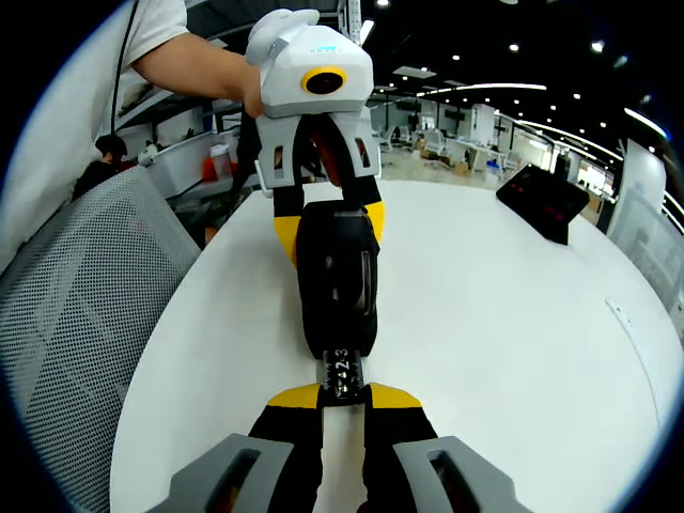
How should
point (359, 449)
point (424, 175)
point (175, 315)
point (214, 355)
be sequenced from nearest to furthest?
1. point (359, 449)
2. point (214, 355)
3. point (175, 315)
4. point (424, 175)

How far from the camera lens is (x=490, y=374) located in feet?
0.415

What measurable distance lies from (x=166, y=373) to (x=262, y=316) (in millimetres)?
102

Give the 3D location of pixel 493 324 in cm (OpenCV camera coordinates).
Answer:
(12.7, 4.5, 16.2)

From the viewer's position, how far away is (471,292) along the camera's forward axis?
0.194 meters

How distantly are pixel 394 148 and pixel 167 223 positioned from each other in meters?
5.474

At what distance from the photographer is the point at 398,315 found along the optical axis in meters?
0.179

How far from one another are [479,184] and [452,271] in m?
3.607

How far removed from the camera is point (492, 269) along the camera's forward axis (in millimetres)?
219

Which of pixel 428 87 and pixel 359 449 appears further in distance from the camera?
pixel 428 87

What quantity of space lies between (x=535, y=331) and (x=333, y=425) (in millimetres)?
188

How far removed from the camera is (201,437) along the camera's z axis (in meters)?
0.093

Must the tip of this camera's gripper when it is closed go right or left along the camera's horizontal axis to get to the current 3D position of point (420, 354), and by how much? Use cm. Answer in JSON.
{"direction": "right", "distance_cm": 5.0}

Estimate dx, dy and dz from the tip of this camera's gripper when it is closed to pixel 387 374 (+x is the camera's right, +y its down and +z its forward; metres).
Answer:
(0.024, 0.006, 0.012)

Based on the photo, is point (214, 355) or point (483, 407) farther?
point (214, 355)

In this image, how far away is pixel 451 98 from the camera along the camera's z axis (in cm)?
381.4

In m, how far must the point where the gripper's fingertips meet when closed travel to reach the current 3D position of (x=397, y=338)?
0.051

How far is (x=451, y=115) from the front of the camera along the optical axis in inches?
161.79

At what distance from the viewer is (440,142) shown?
3.776 meters

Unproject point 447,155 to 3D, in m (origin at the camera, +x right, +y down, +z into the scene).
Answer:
(2.012, -2.306, 3.723)

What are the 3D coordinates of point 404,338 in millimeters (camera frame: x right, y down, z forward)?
(44, 49, 161)

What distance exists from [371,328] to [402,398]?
0.055m

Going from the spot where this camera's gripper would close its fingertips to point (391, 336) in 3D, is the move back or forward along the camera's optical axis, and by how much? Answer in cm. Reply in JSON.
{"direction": "forward", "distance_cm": 3.7}

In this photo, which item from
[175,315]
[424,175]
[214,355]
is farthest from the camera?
[424,175]

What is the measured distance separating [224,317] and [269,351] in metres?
0.059

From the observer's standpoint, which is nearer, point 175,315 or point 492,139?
point 175,315

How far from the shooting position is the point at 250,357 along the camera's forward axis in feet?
0.485
